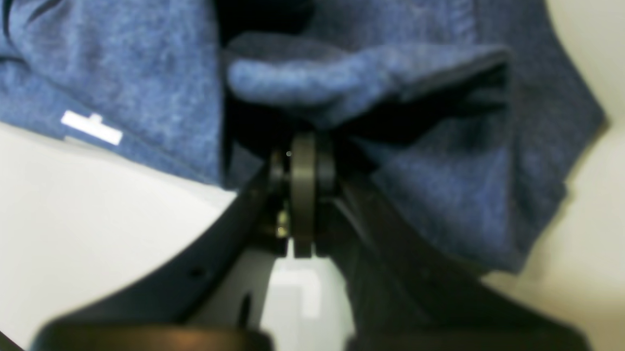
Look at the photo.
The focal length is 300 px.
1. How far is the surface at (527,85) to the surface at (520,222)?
Roughly 0.047m in a straight line.
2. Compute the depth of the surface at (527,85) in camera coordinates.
Roughly 0.102m.
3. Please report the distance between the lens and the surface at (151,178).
Roughly 0.149m from the viewpoint.
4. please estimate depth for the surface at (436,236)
It's 0.104m away.
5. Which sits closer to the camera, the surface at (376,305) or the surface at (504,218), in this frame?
The surface at (376,305), by the look of it.
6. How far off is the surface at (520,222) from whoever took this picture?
The camera is 0.101m from the surface at (520,222).
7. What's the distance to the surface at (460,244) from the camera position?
Its depth is about 0.102m.
